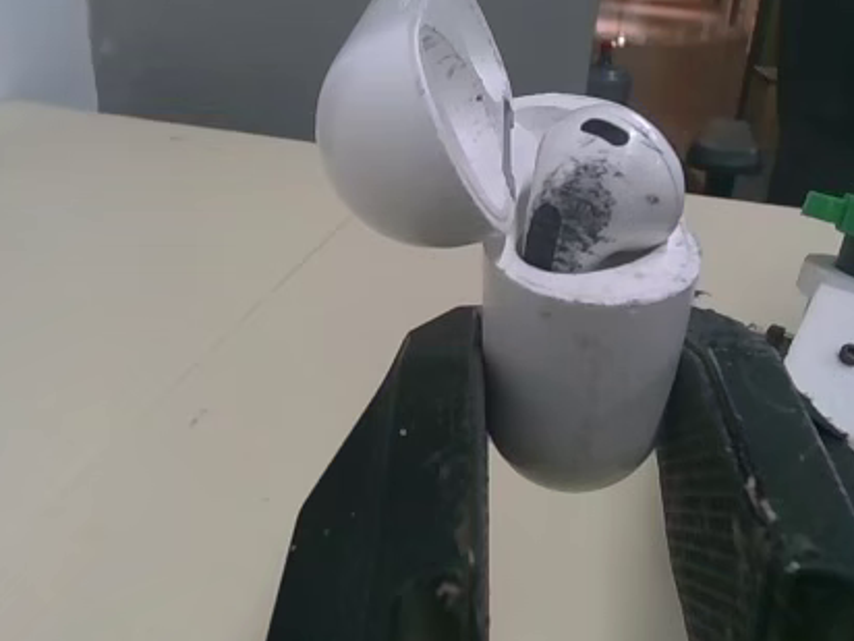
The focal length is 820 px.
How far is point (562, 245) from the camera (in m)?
0.073
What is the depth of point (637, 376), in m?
0.075
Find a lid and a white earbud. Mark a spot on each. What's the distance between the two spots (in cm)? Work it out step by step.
Lid: pixel (415, 92), depth: about 6.7 cm
White earbud: pixel (610, 185), depth: about 7.2 cm
Gap in the image plane: about 1.8 cm
Depth gap = 7.2 - 6.7 = 0.5 cm
Total distance = sqrt(gap in the image plane^2 + depth gap^2) = sqrt(1.8^2 + 0.5^2) = 1.9 cm
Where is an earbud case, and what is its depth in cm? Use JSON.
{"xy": [425, 140], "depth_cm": 6.8}
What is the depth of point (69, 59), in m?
0.825
